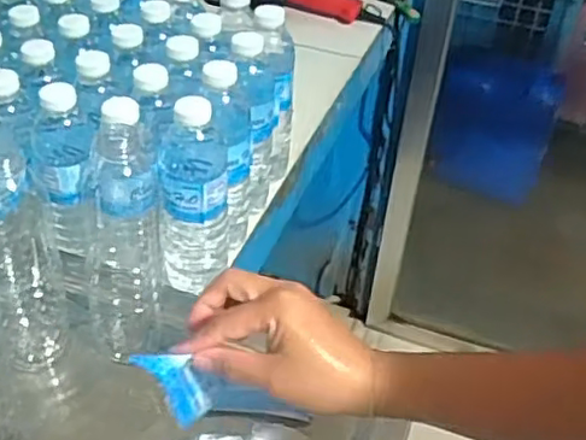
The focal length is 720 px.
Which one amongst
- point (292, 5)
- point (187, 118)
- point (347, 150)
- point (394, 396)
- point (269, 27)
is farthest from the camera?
point (347, 150)

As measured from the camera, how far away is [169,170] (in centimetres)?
62.0

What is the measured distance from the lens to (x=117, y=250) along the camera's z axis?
63.3 cm

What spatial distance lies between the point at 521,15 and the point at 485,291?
830 millimetres

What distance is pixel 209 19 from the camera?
73.5 centimetres

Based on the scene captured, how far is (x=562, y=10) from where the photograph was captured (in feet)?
6.947

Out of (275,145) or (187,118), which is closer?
(187,118)

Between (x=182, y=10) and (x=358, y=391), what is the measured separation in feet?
1.633

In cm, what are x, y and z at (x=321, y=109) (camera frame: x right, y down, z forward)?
(4.2, -17.3, 113.6)

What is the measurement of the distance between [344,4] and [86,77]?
647mm

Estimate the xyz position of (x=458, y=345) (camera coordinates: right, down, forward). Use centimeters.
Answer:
(37.6, 28.9, 175.1)

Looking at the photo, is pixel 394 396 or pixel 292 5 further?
pixel 292 5

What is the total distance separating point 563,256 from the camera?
2362 millimetres

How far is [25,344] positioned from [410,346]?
4.237 feet

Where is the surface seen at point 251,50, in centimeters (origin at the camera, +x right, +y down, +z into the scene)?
(-4.1, -16.3, 68.8)

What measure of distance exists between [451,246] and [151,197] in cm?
180.9

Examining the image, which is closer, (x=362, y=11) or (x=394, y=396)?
(x=394, y=396)

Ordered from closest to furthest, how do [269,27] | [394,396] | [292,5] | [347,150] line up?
[394,396]
[269,27]
[292,5]
[347,150]

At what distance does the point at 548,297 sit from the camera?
2.359 m

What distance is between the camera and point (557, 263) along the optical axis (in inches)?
92.74

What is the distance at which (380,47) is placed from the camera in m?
1.227

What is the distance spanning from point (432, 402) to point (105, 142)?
0.330 m

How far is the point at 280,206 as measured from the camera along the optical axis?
0.896 m
